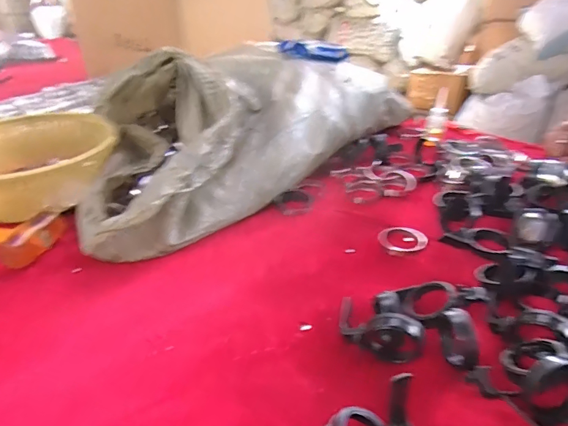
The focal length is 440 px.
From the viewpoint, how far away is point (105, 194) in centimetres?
78.3

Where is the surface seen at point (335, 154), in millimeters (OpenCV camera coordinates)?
(124, -142, 1060)

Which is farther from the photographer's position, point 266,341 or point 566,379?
point 266,341

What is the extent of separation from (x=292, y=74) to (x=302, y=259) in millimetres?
601

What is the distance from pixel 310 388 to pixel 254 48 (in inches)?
40.64

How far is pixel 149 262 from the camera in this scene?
731 millimetres

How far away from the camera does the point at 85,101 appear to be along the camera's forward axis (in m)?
1.406

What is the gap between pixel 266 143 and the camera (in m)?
0.960

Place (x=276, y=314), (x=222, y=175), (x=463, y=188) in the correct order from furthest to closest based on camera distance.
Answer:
(x=463, y=188) > (x=222, y=175) > (x=276, y=314)

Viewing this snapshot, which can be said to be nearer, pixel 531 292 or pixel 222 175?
pixel 531 292

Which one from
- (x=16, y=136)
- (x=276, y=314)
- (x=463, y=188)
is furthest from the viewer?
(x=16, y=136)

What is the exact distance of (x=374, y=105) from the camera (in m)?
1.248

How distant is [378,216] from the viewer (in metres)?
0.850

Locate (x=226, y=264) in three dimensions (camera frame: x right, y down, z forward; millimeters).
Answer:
(-95, 84, 719)

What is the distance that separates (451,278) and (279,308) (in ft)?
0.920

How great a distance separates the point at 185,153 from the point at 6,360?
401mm

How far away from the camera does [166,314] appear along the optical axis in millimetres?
622

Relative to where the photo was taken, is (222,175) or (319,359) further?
(222,175)

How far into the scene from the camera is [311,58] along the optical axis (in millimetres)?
1246

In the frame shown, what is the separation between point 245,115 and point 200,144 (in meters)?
0.283

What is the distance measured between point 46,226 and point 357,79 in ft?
2.896

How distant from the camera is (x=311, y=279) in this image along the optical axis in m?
0.697

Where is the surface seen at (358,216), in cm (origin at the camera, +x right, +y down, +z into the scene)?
(14.5, 0.8, 85.1)
